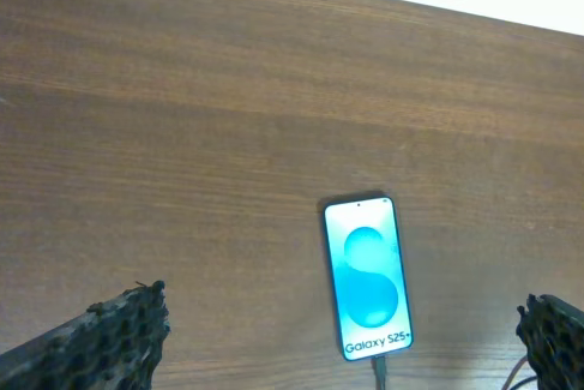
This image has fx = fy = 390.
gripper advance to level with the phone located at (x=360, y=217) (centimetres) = 26.8
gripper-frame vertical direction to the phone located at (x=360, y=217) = down
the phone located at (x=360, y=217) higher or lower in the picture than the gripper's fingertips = higher
